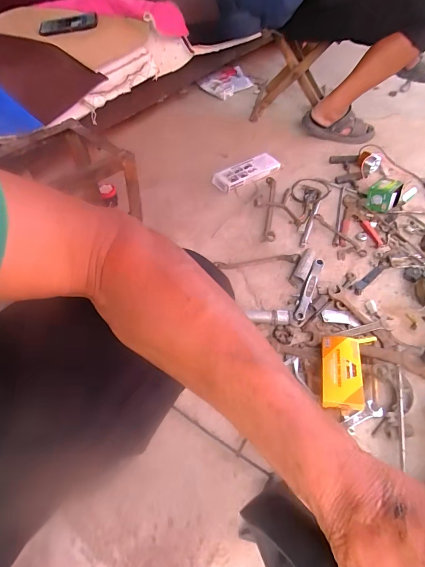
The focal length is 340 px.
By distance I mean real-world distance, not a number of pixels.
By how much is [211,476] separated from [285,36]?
126.3 centimetres

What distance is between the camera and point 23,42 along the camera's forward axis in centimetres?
92.7

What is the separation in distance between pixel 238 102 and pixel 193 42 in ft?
1.43

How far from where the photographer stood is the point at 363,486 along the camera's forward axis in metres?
0.18

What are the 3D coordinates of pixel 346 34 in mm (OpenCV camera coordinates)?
(395, -734, 1007)

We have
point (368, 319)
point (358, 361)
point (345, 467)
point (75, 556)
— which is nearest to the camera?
point (345, 467)

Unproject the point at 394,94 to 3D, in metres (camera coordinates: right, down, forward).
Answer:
(0.744, -0.769, 1.396)

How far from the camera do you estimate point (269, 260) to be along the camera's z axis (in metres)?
0.89

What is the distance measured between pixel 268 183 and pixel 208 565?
3.106ft

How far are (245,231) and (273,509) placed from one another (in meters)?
0.77

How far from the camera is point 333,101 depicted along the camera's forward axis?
111.9 centimetres

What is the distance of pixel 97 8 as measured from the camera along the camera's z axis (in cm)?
107.9

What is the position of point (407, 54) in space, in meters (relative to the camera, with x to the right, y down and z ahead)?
(0.554, -0.652, 0.974)

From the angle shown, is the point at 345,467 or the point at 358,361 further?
the point at 358,361

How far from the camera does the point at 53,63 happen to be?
0.91 m

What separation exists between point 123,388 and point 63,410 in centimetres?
6.8

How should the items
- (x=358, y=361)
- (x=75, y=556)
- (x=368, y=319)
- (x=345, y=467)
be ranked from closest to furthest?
(x=345, y=467)
(x=75, y=556)
(x=358, y=361)
(x=368, y=319)

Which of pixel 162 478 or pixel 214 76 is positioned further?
pixel 214 76

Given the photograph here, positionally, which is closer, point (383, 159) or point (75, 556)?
point (75, 556)

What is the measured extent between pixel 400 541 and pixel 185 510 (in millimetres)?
492

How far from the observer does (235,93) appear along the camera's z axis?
57.64 inches

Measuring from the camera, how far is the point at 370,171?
108.7cm

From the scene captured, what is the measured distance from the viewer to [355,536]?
16.4 centimetres
